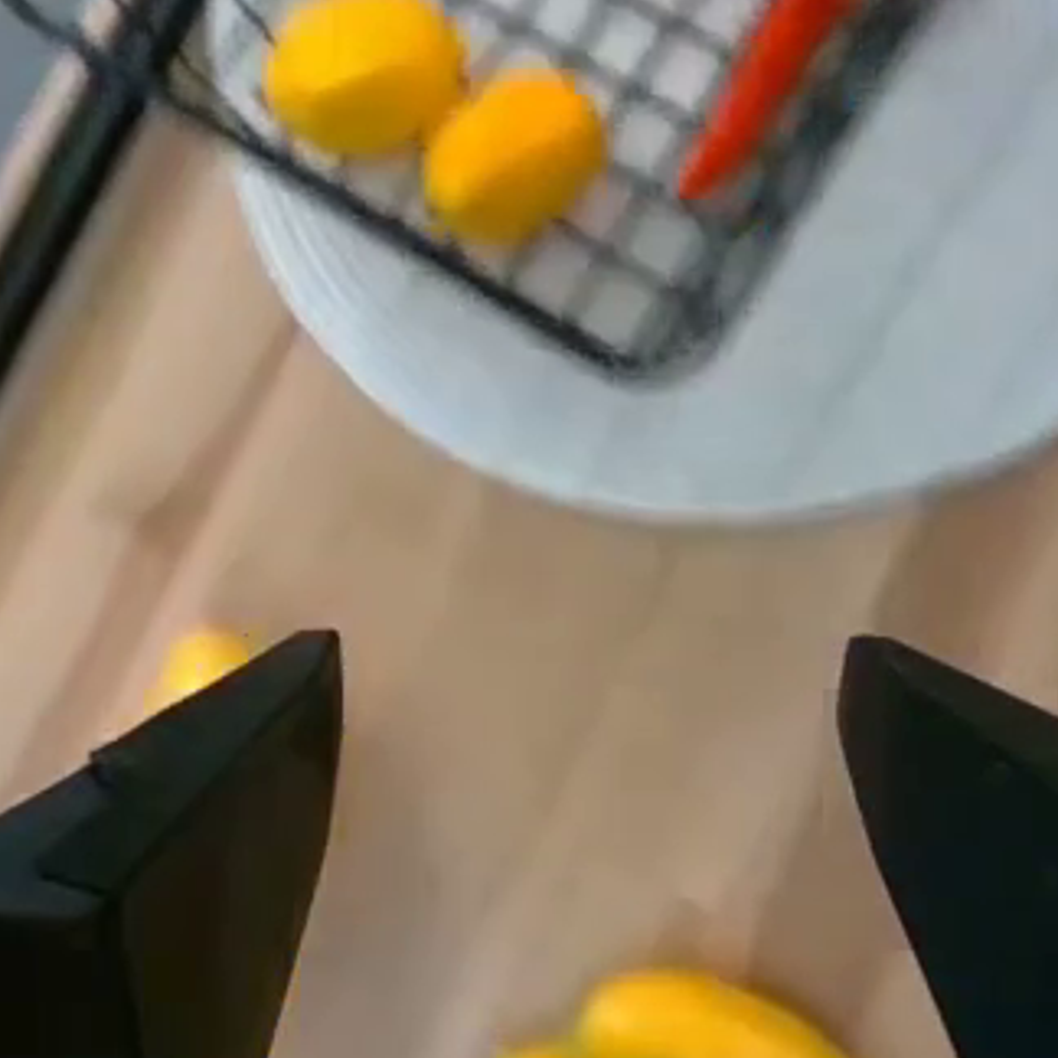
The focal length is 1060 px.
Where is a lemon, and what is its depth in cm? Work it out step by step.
Location: (367, 57)
Opposite edges: (266, 68), (462, 68)
Span in pixels = 462 - 266 = 196 px
Real span ≈ 6.6 cm
Depth = focal length · real span / span in pixels = 1060 · 6.6 / 196 = 35.7 cm
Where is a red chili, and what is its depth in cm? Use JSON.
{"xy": [782, 40], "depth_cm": 36.0}
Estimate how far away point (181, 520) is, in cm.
38.7
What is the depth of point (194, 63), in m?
0.402
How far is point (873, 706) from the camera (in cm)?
9.9
